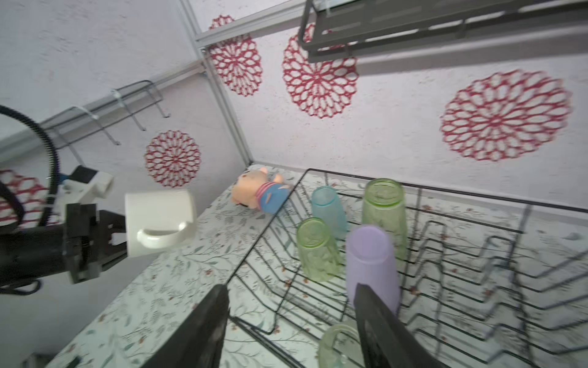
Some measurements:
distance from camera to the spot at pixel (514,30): 31.3 centimeters
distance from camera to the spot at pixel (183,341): 6.2 centimeters
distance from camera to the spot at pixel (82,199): 28.7 centimeters
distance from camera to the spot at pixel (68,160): 46.4 centimeters
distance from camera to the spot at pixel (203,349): 7.0 centimeters
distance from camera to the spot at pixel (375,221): 33.3 centimeters
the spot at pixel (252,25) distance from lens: 50.1 centimeters
